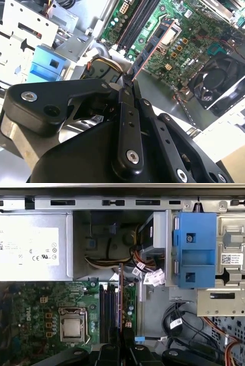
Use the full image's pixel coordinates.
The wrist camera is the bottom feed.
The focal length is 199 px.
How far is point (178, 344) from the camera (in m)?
0.369
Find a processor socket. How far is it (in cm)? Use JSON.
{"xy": [72, 326], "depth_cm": 37.3}
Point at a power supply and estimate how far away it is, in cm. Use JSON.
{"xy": [20, 246], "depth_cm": 22.7}
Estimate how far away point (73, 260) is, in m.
0.229
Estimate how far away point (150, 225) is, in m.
0.241
